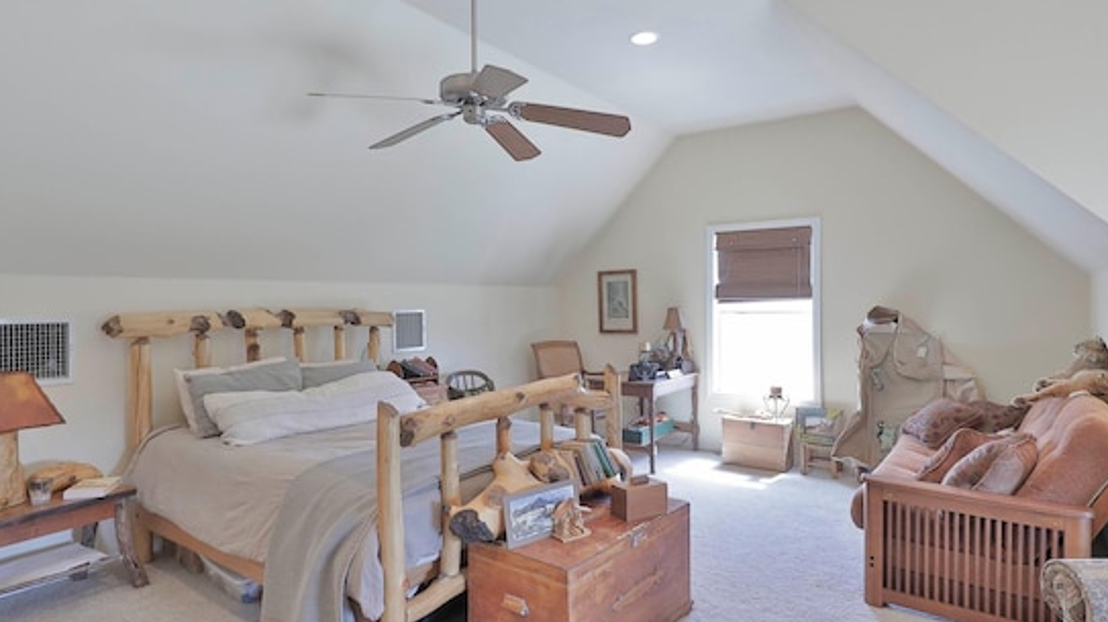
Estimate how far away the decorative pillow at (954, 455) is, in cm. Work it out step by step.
Endpoints: (919, 480), (979, 431)
Actual size ≈ 36.0 cm
Size in pixels = √((979 - 919)² + (480 - 431)²) = 77 px
Focal length ≈ 620 px
Depth = focal length × actual size / size in pixels = 620 × 36.0 / 77 = 289.9 cm
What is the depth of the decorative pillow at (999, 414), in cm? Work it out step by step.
Endpoints: (969, 404), (1027, 410)
Actual size ≈ 33.4 cm
Size in pixels = √((1027 - 969)² + (410 - 404)²) = 58 px
Depth = focal length × actual size / size in pixels = 620 × 33.4 / 58 = 357.0 cm
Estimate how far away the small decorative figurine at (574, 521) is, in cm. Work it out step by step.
Endpoints: (571, 498), (571, 542)
Actual size ≈ 16.3 cm
Size in pixels = 542 - 498 = 44 px
Depth = focal length × actual size / size in pixels = 620 × 16.3 / 44 = 229.7 cm
